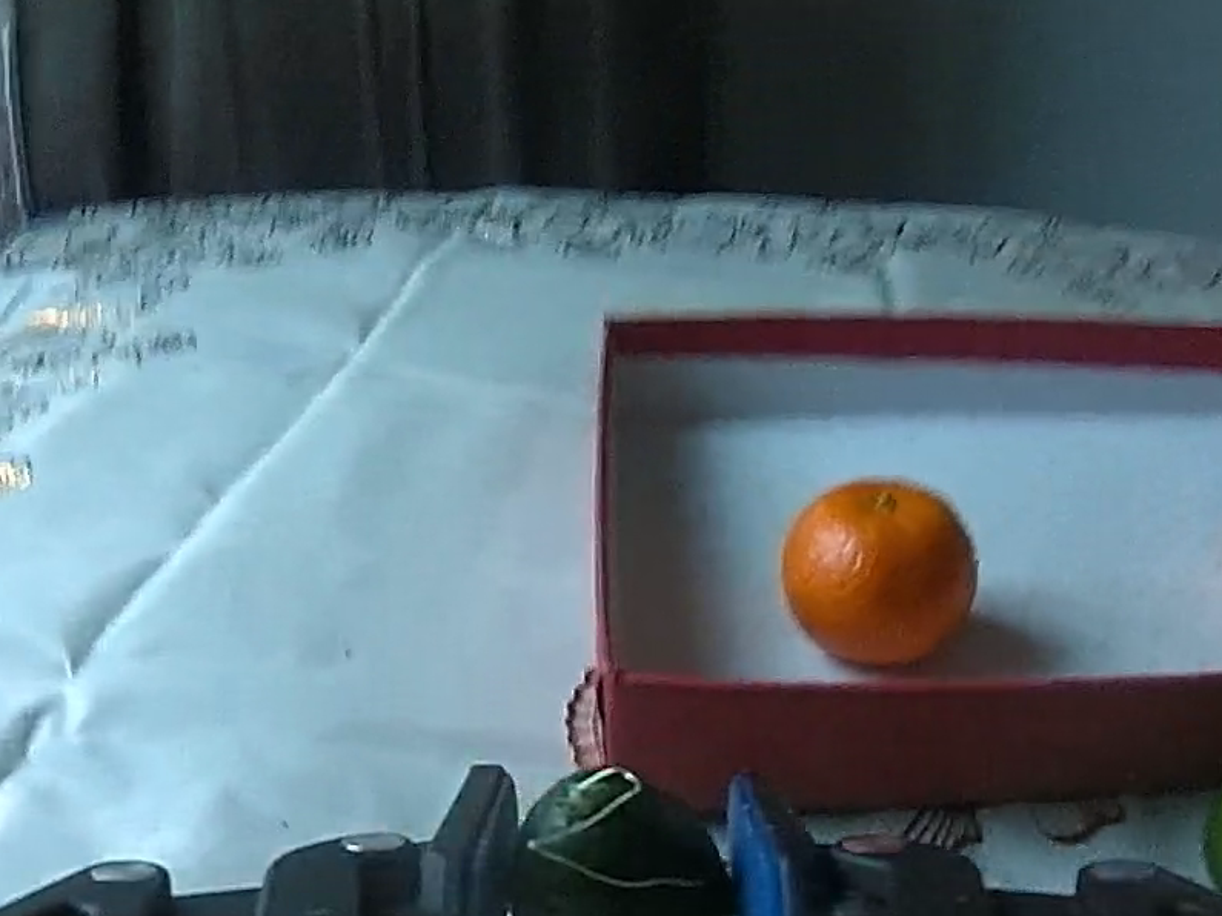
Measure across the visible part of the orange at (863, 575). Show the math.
Actual size ≈ 4.4 cm
Edges: (780, 575), (976, 575)
Size in pixels = 976 − 780 = 196 px
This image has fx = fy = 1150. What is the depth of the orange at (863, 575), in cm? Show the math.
Distance from the camera = focal length × actual size / size in pixels = 1150 × 4.4 / 196 = 25.8 cm
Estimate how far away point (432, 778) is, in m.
0.225
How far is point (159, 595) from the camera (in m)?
0.278
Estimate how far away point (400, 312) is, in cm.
44.6
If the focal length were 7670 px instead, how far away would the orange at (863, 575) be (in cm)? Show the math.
Distance from the camera = focal length × actual size / size in pixels = 7670 × 4.4 / 196 = 172.2 cm
